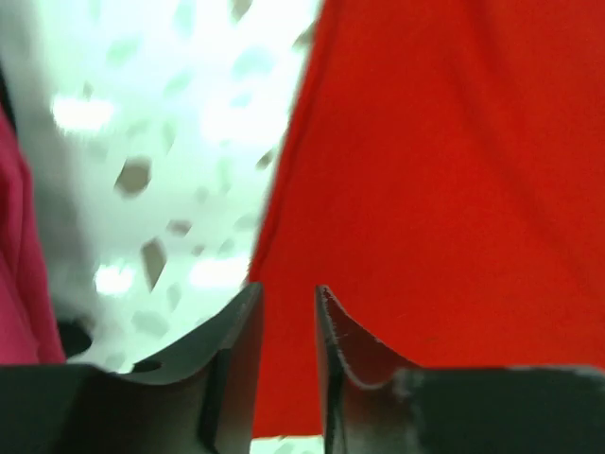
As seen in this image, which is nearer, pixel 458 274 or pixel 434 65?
pixel 434 65

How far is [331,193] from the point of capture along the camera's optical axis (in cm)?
21.6

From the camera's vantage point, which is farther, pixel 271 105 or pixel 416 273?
pixel 416 273

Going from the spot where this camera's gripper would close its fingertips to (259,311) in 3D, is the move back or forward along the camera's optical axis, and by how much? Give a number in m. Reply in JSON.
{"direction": "back", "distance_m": 0.019}

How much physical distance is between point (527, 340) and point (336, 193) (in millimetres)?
220

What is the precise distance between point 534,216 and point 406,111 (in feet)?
0.45

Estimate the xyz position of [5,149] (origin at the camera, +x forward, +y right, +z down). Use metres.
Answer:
(0.133, -0.111, -0.029)

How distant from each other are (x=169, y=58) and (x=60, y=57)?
0.04m

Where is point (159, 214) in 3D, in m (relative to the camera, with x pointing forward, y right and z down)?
(0.188, -0.077, -0.008)

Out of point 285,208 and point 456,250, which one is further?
point 456,250

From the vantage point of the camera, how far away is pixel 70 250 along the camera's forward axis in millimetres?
179

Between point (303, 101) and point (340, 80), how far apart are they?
24 mm

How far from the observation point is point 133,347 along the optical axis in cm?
20.1

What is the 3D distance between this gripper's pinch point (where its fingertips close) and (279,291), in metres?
0.07

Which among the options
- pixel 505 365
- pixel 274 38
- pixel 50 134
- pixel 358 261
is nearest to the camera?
pixel 50 134

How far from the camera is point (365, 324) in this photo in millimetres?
247

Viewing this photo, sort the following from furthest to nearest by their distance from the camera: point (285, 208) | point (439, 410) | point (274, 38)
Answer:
point (285, 208), point (274, 38), point (439, 410)

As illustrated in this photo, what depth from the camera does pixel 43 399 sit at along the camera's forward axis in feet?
0.10

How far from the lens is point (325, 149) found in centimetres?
20.9

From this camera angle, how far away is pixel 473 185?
0.25 m

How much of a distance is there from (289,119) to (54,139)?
0.367ft

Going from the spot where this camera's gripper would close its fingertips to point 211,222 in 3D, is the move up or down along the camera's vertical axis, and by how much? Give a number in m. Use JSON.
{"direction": "up", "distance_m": 0.028}

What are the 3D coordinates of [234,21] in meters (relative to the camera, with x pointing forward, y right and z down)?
(0.178, -0.036, -0.102)

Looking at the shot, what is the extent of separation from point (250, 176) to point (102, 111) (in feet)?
0.25

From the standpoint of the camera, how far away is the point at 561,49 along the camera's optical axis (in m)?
0.24

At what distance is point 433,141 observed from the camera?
0.23 m

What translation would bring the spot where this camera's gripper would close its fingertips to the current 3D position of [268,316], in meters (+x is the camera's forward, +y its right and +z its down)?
(0.075, -0.016, 0.028)
